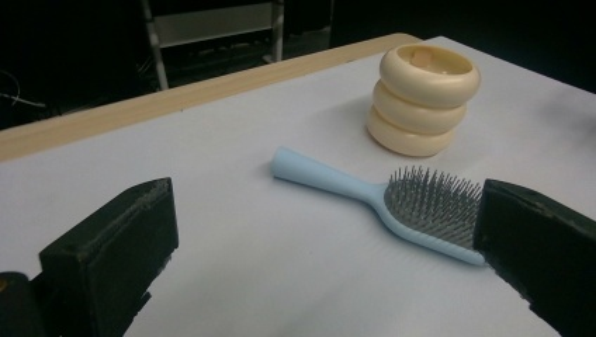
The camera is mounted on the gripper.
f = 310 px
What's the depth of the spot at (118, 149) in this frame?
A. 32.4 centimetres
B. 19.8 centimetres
A
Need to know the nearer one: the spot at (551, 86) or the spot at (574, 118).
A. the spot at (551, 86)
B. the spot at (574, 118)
B
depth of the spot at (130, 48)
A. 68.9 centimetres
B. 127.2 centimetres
B
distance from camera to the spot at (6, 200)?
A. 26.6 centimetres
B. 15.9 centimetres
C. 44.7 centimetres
A
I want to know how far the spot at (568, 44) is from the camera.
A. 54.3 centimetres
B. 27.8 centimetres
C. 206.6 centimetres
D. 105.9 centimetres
A
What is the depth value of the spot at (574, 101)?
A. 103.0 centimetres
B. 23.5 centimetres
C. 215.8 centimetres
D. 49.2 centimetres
D
